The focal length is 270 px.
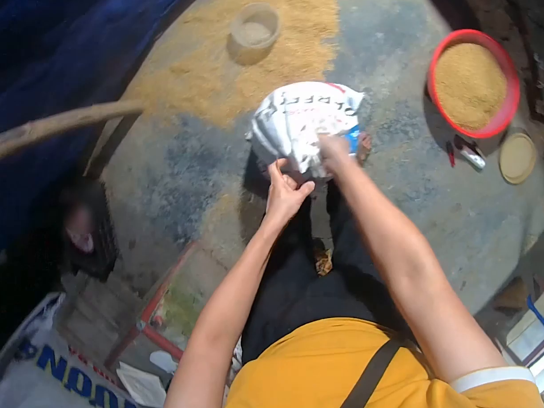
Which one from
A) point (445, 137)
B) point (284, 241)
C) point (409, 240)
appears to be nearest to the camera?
point (409, 240)

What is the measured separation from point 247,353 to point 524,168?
1.52 m

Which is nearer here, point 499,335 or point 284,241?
point 284,241

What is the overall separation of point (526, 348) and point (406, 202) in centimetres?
174.9

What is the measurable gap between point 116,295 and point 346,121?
164.2cm

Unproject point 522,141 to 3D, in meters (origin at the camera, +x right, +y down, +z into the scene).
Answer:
(1.247, -0.352, 0.926)

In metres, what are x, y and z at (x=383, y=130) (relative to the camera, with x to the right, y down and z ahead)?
(0.447, -0.310, 1.028)

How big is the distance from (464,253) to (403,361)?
1.32 meters

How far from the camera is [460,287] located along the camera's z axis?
48.59 inches

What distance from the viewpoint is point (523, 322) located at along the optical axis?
4.326 feet

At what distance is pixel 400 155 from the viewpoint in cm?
105.5

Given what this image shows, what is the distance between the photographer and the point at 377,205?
347mm

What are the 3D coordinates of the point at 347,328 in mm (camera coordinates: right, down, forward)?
(97, 169, 332)

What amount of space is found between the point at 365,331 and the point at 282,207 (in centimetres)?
23.4

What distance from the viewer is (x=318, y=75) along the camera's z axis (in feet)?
3.16

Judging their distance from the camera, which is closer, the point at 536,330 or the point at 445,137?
the point at 445,137

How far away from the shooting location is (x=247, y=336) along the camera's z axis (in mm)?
440

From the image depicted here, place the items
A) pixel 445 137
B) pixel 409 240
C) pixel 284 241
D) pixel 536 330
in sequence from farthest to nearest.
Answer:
pixel 536 330 > pixel 445 137 > pixel 284 241 > pixel 409 240

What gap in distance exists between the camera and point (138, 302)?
1.48 meters

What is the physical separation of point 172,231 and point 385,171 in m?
1.05

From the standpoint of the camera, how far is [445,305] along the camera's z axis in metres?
0.22

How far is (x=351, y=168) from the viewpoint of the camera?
405mm

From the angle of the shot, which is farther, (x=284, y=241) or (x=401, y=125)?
(x=401, y=125)
